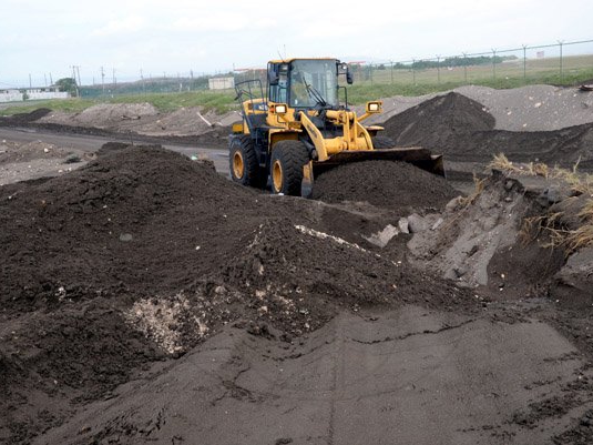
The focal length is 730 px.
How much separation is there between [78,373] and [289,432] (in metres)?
2.27

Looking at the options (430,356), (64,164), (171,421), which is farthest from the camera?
(64,164)

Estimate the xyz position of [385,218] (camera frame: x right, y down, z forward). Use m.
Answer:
(1.46, -0.07, 12.08)

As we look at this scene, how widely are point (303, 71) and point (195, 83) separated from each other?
6449 cm

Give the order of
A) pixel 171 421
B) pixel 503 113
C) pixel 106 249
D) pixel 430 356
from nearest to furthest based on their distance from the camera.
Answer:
pixel 171 421
pixel 430 356
pixel 106 249
pixel 503 113

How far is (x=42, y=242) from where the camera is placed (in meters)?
9.54

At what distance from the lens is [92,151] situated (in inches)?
1022

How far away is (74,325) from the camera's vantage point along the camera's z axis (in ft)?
22.2

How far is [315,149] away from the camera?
1445 cm

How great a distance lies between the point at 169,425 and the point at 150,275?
378cm

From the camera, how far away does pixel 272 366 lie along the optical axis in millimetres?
6137

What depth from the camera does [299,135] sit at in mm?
15227

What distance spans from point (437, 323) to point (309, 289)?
1.32 m

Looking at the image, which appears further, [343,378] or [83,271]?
[83,271]

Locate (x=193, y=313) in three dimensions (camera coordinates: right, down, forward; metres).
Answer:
(-1.00, 0.89, 7.17)

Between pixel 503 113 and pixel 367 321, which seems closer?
pixel 367 321

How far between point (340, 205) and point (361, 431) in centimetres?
804

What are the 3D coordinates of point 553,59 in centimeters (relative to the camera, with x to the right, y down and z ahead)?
(2413, -1529, 6850)

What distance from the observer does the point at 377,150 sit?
1392cm

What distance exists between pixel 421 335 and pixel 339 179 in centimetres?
724

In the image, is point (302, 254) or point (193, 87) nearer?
point (302, 254)

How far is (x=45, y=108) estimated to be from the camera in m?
52.8

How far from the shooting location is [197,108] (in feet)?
138
